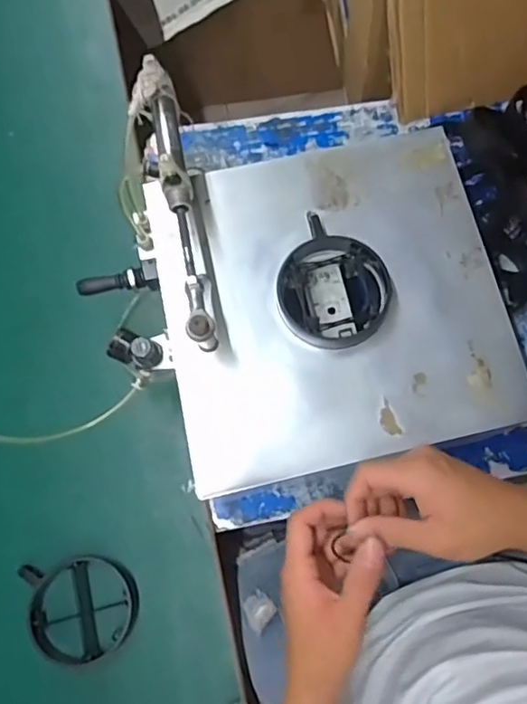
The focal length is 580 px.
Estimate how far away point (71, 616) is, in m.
0.566
